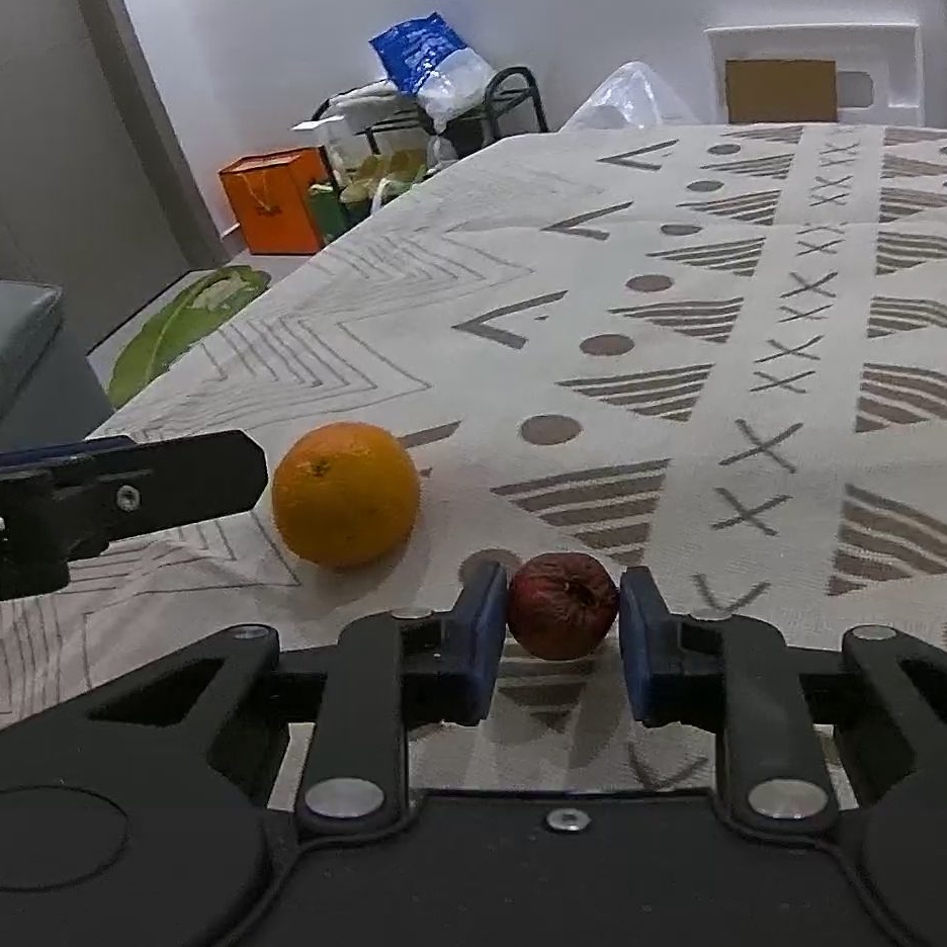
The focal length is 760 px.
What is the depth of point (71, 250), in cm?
213.8
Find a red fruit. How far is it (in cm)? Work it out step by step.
Location: (560, 601)
Edge pixels: (562, 553), (562, 660)
Size in pixels = 660 − 553 = 107 px
Physical size ≈ 1.9 cm
Depth = focal length × physical size ÷ size in pixels = 760 × 1.9 ÷ 107 = 13.5 cm
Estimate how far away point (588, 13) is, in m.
1.594
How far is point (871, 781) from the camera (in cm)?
7.1
